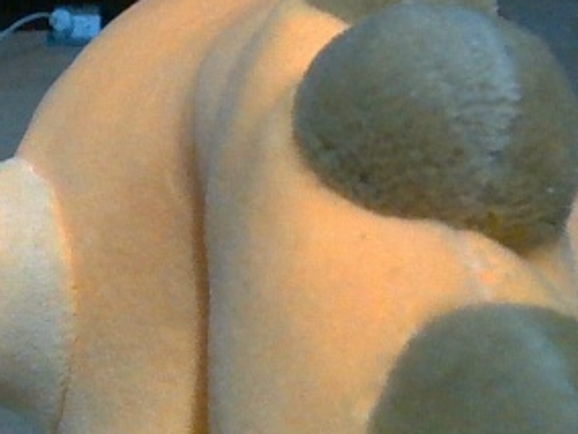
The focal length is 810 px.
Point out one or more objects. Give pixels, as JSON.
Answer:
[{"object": "plush toy", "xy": [226, 249]}]

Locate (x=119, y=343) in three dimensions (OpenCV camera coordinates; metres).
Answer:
(-0.026, 0.019, 0.124)

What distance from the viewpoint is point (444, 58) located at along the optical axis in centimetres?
6.4

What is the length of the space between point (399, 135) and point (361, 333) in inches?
0.60

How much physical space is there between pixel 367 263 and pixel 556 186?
0.016 metres

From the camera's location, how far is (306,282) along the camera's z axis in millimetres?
66

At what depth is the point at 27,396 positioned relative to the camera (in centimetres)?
13.6

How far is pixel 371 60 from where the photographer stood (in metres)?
0.065

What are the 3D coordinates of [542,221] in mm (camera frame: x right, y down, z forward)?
(20, 0, 64)

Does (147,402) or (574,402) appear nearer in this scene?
(574,402)

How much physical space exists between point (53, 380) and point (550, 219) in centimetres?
9.3

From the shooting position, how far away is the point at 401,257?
6.2cm

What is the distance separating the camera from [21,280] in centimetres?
12.7

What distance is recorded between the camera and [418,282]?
2.39 inches

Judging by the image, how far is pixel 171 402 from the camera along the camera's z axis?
11.8 cm

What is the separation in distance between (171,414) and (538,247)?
0.069 m
